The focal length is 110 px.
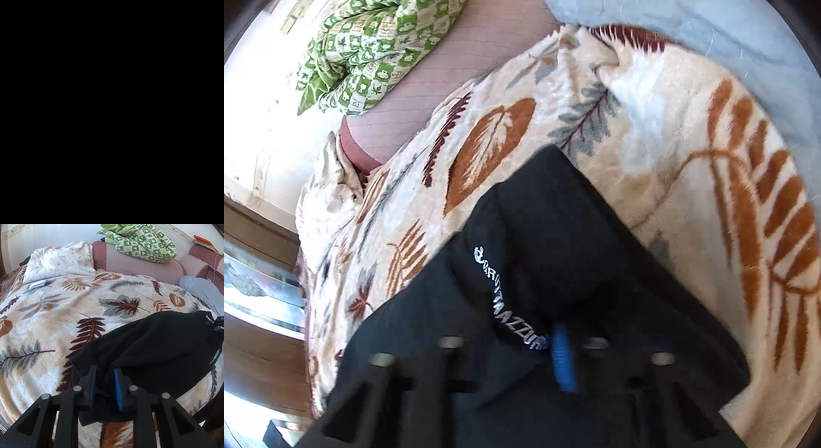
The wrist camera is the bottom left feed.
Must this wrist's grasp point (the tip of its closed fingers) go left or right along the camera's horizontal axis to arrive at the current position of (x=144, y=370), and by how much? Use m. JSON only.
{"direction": "right", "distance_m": 0.054}

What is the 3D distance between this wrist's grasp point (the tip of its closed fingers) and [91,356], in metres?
0.031

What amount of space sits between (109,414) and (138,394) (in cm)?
6.1

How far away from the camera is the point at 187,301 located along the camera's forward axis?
464 millimetres

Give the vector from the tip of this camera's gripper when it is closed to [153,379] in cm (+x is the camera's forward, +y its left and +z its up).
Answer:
(0.6, -6.8, -2.1)

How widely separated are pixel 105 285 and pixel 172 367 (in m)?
0.375

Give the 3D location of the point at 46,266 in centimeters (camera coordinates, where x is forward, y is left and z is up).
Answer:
(36.4, 31.5, 35.0)

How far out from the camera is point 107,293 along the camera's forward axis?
0.350 m

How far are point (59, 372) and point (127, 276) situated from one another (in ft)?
1.894

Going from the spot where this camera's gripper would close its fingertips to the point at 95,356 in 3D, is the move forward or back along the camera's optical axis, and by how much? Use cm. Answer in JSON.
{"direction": "forward", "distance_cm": 2.0}

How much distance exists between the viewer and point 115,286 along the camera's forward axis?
0.398 m

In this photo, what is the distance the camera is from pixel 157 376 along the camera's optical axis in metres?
0.137

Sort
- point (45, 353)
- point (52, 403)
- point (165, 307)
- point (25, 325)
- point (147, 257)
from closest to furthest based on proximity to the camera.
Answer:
point (52, 403)
point (45, 353)
point (25, 325)
point (165, 307)
point (147, 257)

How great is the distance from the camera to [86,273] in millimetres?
451

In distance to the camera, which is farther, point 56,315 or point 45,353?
point 56,315

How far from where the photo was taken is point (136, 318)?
268 millimetres

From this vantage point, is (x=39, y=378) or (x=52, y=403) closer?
(x=52, y=403)

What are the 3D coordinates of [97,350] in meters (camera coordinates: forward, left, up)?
(0.154, 0.021, -0.021)

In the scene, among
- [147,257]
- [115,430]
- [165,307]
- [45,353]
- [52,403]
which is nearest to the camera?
[52,403]

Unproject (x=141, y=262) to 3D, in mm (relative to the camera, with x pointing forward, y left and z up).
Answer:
(537, -191, 468)

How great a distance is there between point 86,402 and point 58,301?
0.294m

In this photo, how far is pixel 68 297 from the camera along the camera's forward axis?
0.295 m

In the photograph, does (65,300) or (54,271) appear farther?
(54,271)

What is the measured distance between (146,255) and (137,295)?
14.36 inches

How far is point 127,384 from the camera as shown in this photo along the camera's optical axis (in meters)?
0.083

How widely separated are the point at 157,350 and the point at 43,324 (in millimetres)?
217

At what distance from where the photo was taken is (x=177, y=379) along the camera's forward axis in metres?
0.141
